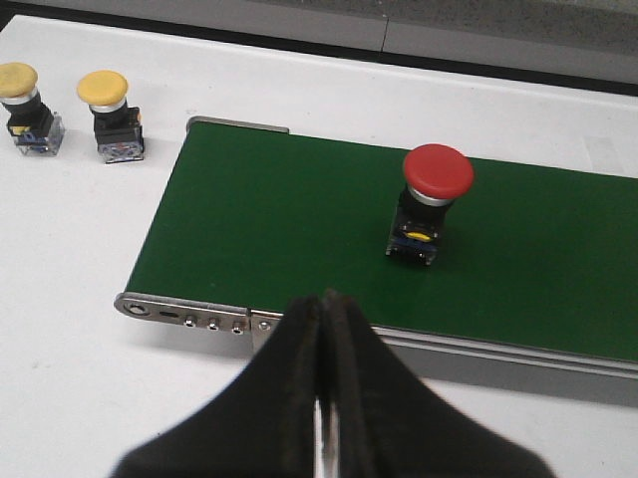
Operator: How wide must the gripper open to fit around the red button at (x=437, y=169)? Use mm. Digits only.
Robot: 37
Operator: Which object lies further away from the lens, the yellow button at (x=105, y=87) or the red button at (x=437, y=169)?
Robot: yellow button
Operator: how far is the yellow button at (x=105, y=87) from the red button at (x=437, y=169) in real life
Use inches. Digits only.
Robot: 10.7
